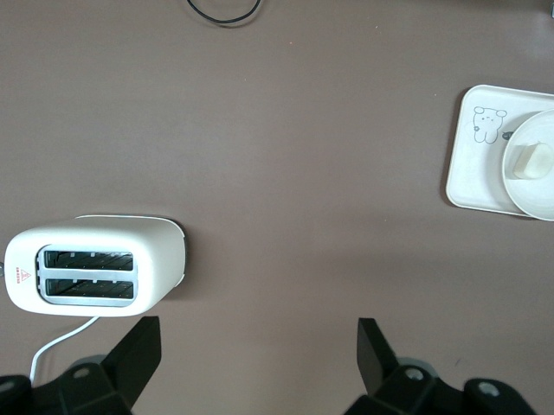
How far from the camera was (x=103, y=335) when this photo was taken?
0.650 metres

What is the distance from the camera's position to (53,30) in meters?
0.598

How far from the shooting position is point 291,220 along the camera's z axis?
0.627 meters

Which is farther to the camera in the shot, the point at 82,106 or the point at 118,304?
the point at 82,106

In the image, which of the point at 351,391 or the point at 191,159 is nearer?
the point at 191,159

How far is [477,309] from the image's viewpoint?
25.21 inches

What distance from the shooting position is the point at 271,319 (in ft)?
2.117

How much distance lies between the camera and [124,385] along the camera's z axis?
0.391 ft

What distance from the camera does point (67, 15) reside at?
59.6 centimetres

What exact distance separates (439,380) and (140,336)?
110mm

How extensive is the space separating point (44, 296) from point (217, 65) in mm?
467

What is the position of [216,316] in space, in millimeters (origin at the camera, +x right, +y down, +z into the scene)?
(-121, 202, 645)

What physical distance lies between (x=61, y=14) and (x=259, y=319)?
66.4 centimetres

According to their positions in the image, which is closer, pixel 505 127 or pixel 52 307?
pixel 52 307

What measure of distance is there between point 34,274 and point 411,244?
2.041 feet

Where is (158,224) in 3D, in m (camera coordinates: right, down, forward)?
(-0.208, 0.023, 0.576)

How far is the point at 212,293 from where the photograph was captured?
641 millimetres

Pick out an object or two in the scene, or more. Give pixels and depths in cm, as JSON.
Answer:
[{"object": "plate", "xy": [541, 189], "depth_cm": 61.4}]
